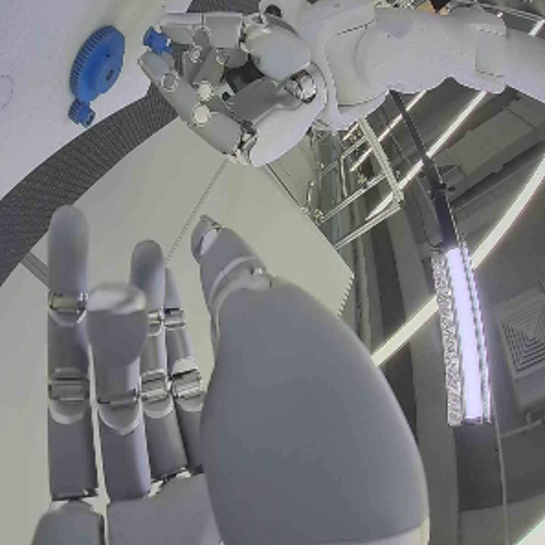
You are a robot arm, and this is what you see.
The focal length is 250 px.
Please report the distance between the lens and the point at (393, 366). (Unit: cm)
~183.7 cm.
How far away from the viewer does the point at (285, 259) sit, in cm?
~116.9 cm.
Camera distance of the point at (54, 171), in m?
~0.206 m.
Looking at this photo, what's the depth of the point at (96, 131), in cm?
~25.2 cm.
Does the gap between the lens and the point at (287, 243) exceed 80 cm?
Yes.
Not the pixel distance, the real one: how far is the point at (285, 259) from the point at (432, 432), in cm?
~147.8 cm.
